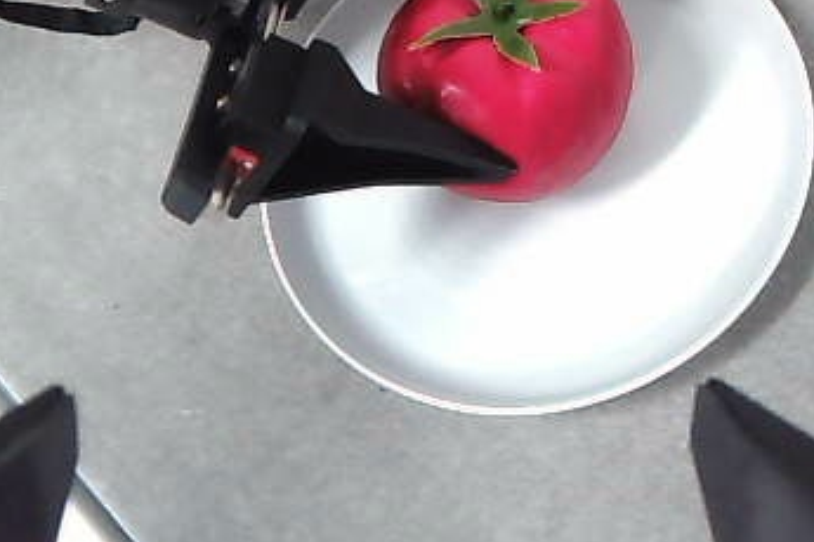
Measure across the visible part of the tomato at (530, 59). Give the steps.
Real span ≈ 6.2 cm
Edges: (448, 116), (616, 2)
Span in the image = √((616 − 448)² + (116 − 2)²) = 203 px
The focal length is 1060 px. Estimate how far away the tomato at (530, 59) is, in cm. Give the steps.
Depth = focal length × real span / span in the image = 1060 × 6.2 / 203 = 32.4 cm
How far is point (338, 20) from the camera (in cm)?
39.9
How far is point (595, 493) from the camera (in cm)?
31.9
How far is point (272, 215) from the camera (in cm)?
37.4
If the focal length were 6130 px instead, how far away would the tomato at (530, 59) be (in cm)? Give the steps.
Depth = focal length × real span / span in the image = 6130 × 6.2 / 203 = 187.2 cm
